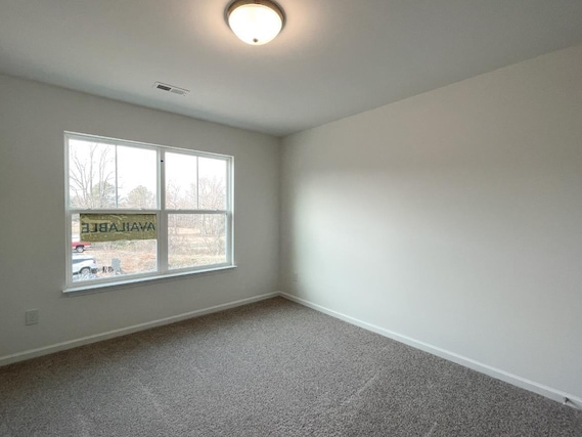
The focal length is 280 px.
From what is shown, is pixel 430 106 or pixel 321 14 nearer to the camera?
pixel 321 14

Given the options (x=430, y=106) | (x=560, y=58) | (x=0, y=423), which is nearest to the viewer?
(x=0, y=423)

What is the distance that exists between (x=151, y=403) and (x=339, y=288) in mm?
2361

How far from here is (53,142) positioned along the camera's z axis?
8.22ft

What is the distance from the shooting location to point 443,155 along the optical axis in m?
2.66

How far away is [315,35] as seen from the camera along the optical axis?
6.10ft

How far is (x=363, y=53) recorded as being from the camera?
2.07 meters

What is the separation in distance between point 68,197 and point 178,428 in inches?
92.3

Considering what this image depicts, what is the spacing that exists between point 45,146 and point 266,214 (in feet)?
8.70

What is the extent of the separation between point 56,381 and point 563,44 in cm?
446

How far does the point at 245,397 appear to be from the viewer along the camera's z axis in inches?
77.3

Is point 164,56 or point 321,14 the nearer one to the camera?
point 321,14

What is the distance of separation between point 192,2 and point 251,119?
195 centimetres

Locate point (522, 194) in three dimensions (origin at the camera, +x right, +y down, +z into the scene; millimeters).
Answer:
(1796, -179, 2237)

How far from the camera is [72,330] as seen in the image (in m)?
2.59

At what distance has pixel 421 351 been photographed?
2.74 meters

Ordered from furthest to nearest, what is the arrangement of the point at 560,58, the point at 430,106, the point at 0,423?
the point at 430,106 > the point at 560,58 > the point at 0,423

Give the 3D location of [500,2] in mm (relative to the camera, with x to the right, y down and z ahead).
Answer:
(1154, -1190, 1605)

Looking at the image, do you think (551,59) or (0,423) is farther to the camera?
(551,59)

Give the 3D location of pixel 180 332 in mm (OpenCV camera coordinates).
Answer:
(-1243, 1275, 3002)

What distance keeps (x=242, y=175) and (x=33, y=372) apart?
2954mm

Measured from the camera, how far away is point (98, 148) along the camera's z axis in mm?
2835

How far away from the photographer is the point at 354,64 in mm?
2228
